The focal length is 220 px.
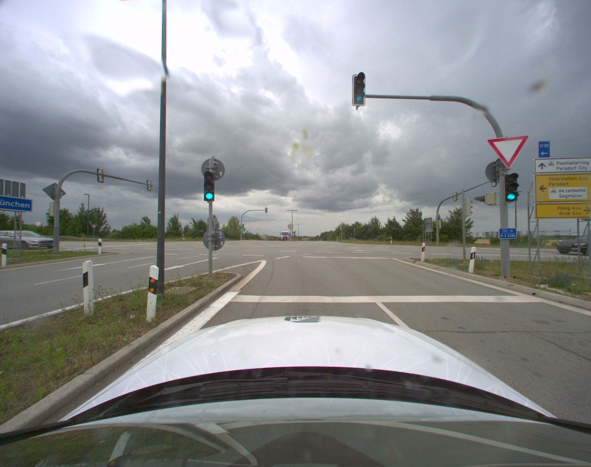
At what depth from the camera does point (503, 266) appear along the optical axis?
1074 centimetres

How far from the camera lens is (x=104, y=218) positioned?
39.6 metres

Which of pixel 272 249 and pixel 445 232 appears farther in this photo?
pixel 445 232

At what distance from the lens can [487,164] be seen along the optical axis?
25.8 feet

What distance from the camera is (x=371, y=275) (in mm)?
8035

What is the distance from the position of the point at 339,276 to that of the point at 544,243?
4058 centimetres

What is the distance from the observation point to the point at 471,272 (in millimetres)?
8188

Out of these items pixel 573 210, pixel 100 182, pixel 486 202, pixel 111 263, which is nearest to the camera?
pixel 486 202

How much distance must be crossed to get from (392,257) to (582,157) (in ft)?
28.4

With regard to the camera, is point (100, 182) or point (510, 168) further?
point (100, 182)

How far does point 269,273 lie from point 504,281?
7325 mm

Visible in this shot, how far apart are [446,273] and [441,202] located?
77.3 feet

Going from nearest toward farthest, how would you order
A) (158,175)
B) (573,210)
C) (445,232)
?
(158,175)
(573,210)
(445,232)

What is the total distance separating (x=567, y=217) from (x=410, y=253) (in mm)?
9136

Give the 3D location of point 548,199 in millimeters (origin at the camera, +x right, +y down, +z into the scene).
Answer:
(9508, -1220, 8446)

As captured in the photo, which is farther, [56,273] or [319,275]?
[56,273]

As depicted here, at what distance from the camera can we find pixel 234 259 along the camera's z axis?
1253cm

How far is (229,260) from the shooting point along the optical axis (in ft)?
39.1

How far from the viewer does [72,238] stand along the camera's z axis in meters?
32.9

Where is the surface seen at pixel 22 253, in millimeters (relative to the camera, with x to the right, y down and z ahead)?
(-17323, 1307, 13844)

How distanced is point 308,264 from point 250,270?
288cm

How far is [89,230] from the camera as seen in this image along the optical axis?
38.5 meters

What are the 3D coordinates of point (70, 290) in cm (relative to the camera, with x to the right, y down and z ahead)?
(-624, 156, 601)
